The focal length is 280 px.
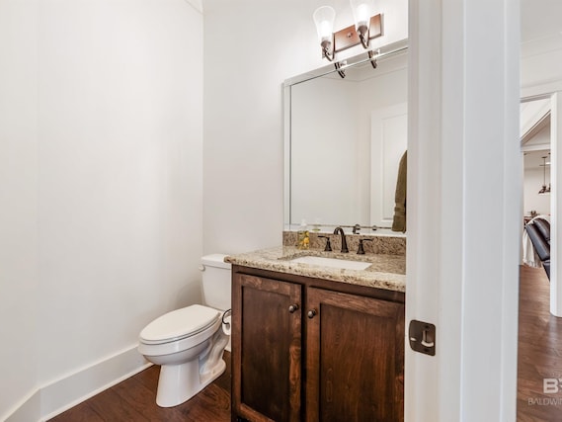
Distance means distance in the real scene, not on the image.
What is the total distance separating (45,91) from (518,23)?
2.02 meters

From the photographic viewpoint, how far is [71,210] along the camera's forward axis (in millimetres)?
1674

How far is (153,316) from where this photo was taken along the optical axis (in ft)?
6.84

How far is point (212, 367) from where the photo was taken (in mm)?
1911

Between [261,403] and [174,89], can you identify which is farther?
[174,89]

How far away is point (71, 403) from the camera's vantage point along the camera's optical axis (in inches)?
64.4

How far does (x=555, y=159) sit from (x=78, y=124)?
151 inches

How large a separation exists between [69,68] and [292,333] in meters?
1.90

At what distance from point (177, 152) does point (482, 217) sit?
2199 millimetres

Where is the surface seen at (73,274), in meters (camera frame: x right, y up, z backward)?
(-1.21, -0.37, -1.68)

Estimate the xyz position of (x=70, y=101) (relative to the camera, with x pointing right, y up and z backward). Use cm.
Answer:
(-121, 63, -166)

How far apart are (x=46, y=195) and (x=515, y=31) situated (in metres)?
2.01

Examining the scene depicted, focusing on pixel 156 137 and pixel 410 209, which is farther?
pixel 156 137

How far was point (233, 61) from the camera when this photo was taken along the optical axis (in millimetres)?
2250

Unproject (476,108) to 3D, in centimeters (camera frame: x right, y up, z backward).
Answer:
(32, 17, -43)

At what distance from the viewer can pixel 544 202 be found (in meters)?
7.19

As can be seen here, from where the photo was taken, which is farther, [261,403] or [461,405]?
[261,403]

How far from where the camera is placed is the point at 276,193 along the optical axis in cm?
203

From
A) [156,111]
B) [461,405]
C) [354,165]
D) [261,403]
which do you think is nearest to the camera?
[461,405]

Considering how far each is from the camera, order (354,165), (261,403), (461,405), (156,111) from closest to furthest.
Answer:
(461,405), (261,403), (354,165), (156,111)

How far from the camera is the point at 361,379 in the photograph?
105cm

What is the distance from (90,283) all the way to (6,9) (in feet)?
4.75

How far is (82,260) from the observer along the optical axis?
172cm
